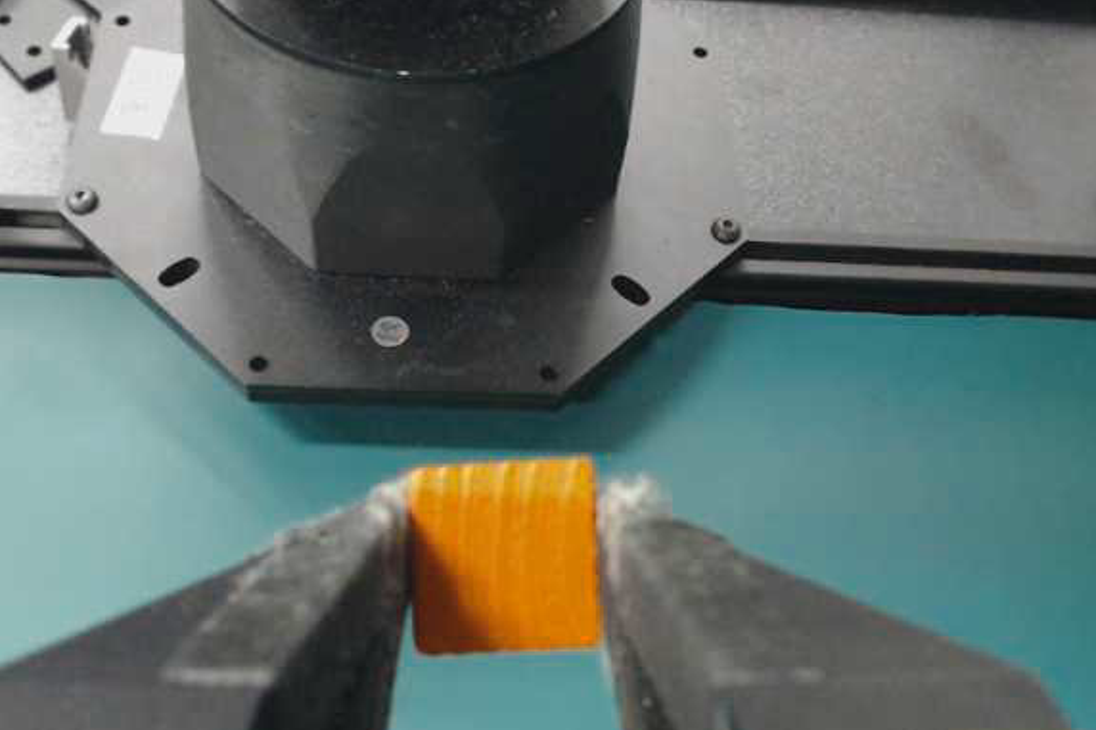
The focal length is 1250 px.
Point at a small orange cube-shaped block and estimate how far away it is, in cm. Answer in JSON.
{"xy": [502, 552], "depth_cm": 14.1}
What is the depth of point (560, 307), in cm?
35.4
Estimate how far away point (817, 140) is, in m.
0.435
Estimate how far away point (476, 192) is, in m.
0.326
